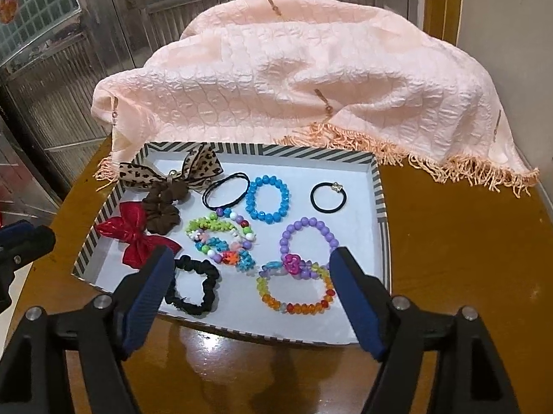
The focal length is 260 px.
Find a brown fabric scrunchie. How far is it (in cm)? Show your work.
Pixel: (163, 215)
Endpoints: (142, 199), (178, 210)
Apparent span = √((178 − 142)² + (210 − 199)²) = 38 px
Physical span ≈ 4.6 cm
Depth = focal length × physical span / apparent span = 260 × 4.6 / 38 = 31.5 cm
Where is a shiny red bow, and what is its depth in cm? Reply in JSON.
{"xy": [125, 227], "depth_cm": 28.5}
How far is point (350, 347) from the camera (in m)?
0.187
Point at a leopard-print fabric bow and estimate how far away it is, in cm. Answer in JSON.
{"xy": [201, 168], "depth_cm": 33.7}
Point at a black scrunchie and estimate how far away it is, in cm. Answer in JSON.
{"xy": [203, 266], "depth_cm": 25.5}
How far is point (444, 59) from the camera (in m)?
0.270
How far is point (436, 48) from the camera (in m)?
0.297
